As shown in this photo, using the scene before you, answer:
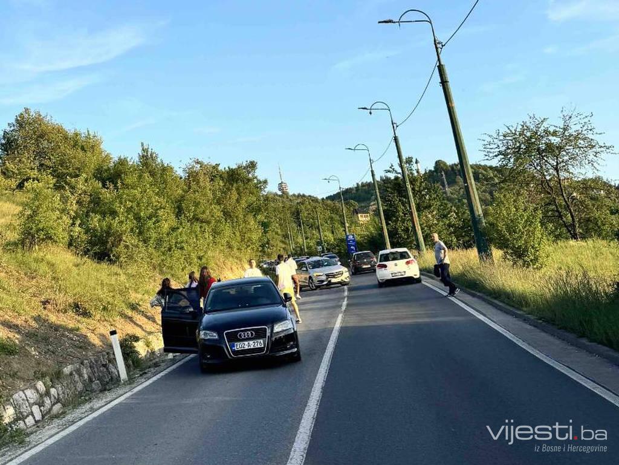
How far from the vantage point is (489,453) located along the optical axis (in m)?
5.06

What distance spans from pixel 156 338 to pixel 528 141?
30.4 m

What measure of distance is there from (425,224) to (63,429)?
148 feet

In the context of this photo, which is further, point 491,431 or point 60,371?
point 60,371

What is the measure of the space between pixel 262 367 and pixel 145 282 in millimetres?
12770

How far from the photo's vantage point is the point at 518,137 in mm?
39375

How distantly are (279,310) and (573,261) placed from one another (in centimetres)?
1754

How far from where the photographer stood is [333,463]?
5090 millimetres

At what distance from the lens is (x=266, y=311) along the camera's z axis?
1084cm

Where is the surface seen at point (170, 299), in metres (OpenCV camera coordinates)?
(-2.87, 1.37, 12.78)

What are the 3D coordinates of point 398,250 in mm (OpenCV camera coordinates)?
(4016, 790, 27938)

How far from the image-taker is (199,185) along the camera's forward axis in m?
47.9

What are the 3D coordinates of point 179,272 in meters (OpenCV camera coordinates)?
(-6.11, 1.88, 29.25)

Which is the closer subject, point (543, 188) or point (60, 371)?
point (60, 371)

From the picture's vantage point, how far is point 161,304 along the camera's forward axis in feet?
43.7

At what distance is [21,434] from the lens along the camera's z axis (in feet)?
25.4

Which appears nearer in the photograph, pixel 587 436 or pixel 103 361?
pixel 587 436

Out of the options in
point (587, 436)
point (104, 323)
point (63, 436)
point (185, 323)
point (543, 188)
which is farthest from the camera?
point (543, 188)

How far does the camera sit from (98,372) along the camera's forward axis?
1153 cm

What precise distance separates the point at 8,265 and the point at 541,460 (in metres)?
16.0

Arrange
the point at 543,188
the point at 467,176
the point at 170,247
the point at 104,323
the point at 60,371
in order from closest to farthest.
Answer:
the point at 60,371
the point at 104,323
the point at 467,176
the point at 170,247
the point at 543,188

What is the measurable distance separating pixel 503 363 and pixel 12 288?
1182cm

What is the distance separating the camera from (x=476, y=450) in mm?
5156
